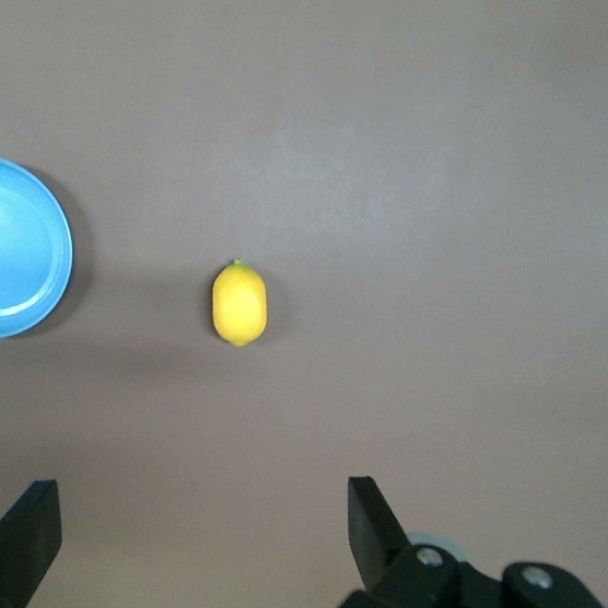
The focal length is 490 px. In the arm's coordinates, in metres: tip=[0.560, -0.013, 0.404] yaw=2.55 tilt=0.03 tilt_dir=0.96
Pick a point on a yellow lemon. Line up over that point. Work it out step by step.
Yellow lemon: pixel (238, 290)
Where the gripper would land: (223, 315)
Gap right in the picture ~ 0.016 m
Gap up in the picture ~ 0.026 m
Picture right, in the arm's axes = (cos(yaw), sin(yaw)) = (cos(2.55), sin(2.55)) = (-0.830, 0.558)
Picture up, in the arm's axes = (-sin(yaw), cos(yaw)) = (-0.558, -0.830)
Move = gap right * picture right + gap up * picture up = 0.016 * (-0.830, 0.558) + 0.026 * (-0.558, -0.830) = (-0.028, -0.013) m
Target = tip + move = (0.560, -0.013) + (-0.028, -0.013) = (0.532, -0.026) m
Distance to move = sqrt((-0.028)**2 + (-0.013)**2) = 0.031 m
Lined up already (within 0.02 m)? 0.031 >= 0.02, so no
